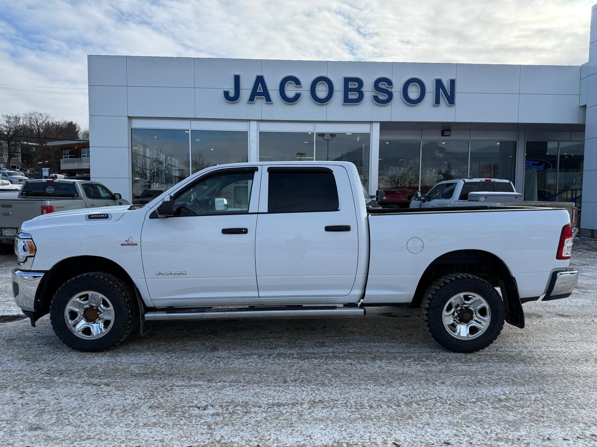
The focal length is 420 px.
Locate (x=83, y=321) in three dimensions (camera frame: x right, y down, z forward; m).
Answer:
(-2.23, 1.01, 4.40)

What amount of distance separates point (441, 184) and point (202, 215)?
10.0 m

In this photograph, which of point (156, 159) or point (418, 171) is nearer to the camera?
point (156, 159)

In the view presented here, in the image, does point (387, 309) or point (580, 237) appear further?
point (580, 237)

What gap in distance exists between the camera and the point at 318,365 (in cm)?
415

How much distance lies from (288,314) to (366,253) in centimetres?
102

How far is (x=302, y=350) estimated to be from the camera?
4.55m

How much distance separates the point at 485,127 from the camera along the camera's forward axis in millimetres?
16766

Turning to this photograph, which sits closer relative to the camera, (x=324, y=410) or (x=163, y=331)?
(x=324, y=410)

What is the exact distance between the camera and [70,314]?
441cm

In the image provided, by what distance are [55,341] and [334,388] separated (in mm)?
3289

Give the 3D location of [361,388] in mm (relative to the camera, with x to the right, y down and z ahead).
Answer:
(546, 1425, 3666)

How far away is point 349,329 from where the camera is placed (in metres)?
5.31

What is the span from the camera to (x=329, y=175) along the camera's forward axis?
4.64 meters

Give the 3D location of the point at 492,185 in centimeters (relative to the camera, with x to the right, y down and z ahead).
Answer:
(538, -105, 1175)

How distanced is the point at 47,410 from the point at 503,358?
4.18m

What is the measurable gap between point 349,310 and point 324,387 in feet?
3.08

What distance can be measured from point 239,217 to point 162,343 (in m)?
1.73

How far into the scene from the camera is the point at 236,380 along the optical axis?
3.82 m

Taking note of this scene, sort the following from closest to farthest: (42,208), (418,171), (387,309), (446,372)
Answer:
(446,372), (387,309), (42,208), (418,171)

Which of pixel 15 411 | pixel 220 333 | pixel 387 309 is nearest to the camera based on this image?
pixel 15 411

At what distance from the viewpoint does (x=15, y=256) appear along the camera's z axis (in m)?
10.6

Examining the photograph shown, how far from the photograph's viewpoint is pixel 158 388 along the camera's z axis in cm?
365
